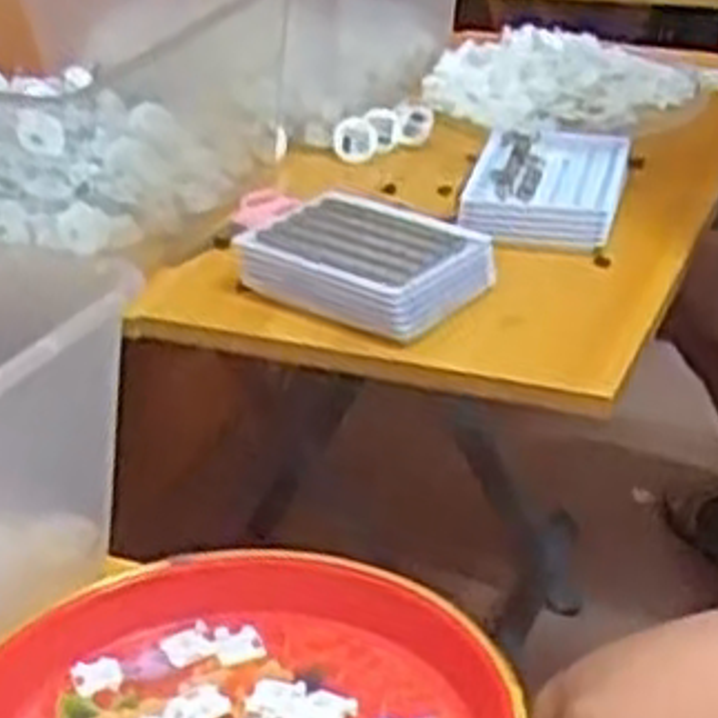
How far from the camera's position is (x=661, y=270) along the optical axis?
93.9 centimetres

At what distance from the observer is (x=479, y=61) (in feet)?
3.72

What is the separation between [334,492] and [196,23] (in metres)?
0.48

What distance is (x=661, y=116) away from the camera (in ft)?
3.64

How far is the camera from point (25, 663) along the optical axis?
60.1 centimetres

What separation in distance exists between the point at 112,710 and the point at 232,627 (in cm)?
6.6

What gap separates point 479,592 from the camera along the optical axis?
1403mm

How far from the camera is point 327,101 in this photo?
1.06 metres

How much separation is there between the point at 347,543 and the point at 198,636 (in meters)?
0.77

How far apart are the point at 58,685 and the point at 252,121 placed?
0.59 meters

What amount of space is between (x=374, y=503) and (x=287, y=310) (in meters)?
0.52

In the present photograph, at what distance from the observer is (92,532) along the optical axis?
0.66 meters

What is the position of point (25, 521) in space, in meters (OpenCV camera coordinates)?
(-0.153, 0.075, 0.659)

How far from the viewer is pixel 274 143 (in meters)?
1.04

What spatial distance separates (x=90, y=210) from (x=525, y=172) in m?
0.28

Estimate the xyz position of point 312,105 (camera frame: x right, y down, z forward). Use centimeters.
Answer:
(-3.4, -18.3, 106.0)

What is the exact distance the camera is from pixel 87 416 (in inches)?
24.83

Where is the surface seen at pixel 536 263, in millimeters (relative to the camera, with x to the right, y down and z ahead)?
(112, -60, 915)
